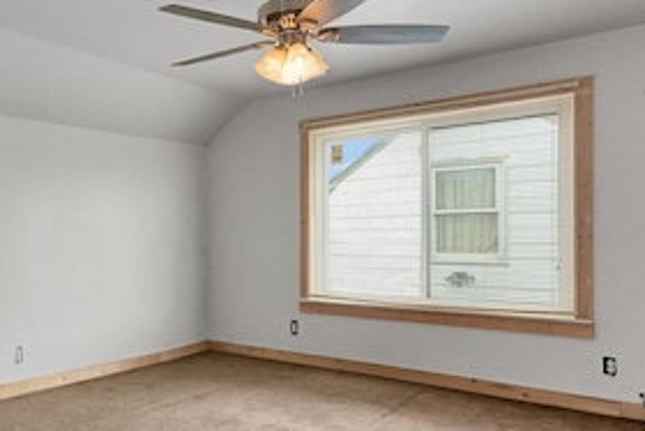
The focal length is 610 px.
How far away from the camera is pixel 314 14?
9.79 feet

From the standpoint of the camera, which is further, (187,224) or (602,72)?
(187,224)

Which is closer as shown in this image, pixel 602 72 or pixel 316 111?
pixel 602 72

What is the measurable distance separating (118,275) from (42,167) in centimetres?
132

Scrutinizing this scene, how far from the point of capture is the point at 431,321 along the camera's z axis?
5414mm

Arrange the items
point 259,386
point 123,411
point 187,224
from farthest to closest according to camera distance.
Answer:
point 187,224 → point 259,386 → point 123,411

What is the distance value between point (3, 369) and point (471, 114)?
171 inches

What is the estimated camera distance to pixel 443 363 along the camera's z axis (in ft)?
17.6

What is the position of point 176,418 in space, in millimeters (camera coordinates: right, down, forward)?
(-1049, 1450, 4174)

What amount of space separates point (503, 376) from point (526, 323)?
0.46 meters

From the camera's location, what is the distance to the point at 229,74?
540 cm

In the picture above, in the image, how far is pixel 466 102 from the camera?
5357mm

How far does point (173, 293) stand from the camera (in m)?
6.30

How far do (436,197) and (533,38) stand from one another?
140 centimetres

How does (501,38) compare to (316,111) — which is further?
(316,111)

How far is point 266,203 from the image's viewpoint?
637cm

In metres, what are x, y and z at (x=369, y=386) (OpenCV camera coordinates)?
(0.35, 1.44, 5.29)

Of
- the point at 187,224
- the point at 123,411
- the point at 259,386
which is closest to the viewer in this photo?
the point at 123,411

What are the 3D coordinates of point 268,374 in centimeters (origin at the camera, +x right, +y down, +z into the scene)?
(-53, 147, 559)

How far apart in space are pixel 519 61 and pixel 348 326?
258cm

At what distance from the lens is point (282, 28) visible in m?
3.14

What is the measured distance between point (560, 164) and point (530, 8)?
1298 mm

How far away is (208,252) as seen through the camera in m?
6.75
